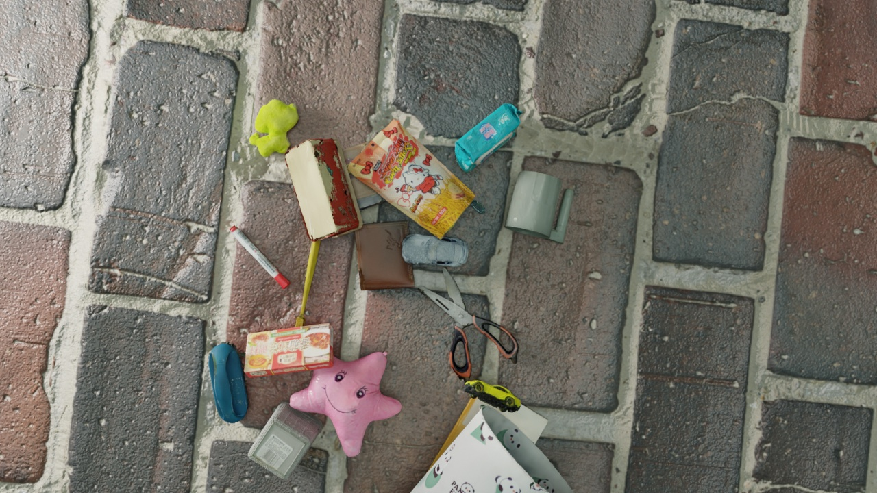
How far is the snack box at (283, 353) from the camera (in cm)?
109.9
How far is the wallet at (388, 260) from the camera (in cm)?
113.2
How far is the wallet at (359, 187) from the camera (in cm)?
113.3
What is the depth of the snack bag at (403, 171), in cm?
110.9
